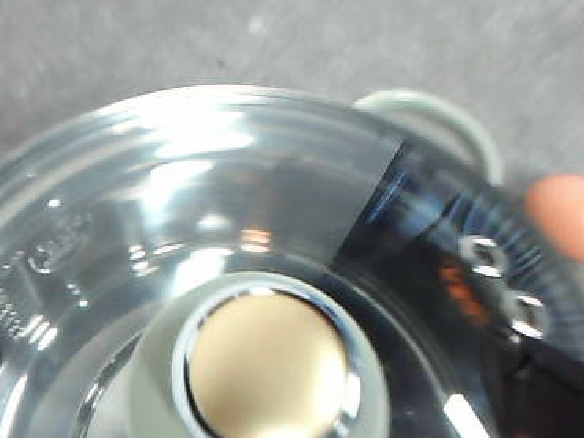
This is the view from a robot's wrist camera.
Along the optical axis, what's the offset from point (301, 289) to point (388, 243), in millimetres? 107 millimeters
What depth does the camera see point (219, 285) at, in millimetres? 194 millimeters
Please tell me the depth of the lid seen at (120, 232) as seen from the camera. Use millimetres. 279 millimeters
